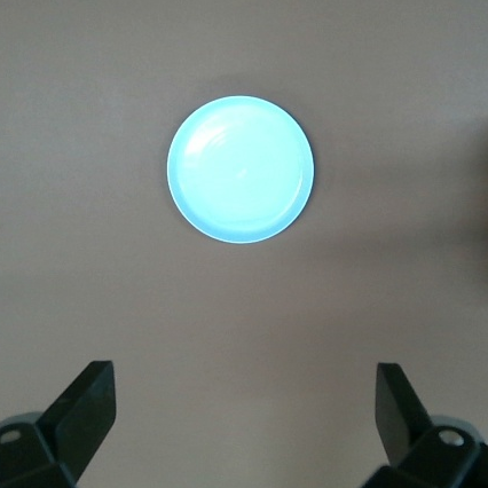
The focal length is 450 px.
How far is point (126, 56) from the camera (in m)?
0.562
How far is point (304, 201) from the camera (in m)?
0.575
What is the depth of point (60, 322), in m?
0.614
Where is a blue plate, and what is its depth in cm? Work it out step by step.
Pixel: (239, 158)
Opposite edges: (240, 96), (240, 243)
Size in the image = 243 - 96 = 147 px
Physical size ≈ 18.7 cm
Distance from the camera = focal length · physical size / size in the image = 450 · 18.7 / 147 = 57.2 cm
